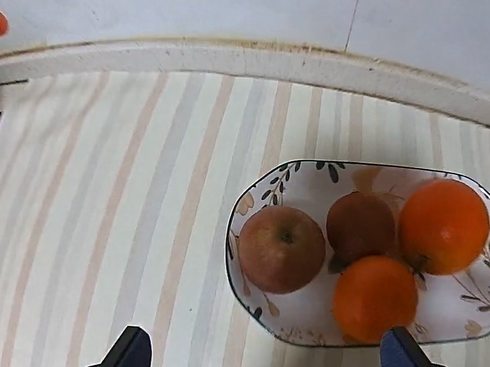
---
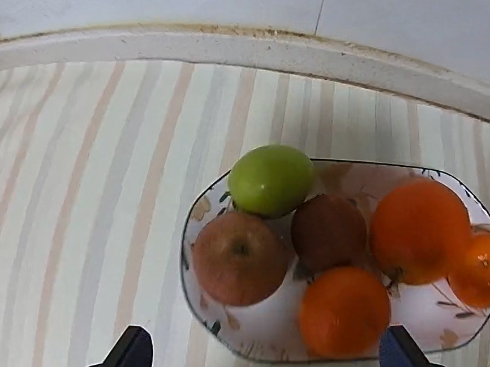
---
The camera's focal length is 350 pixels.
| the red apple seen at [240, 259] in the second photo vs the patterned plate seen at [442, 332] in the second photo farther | the patterned plate |
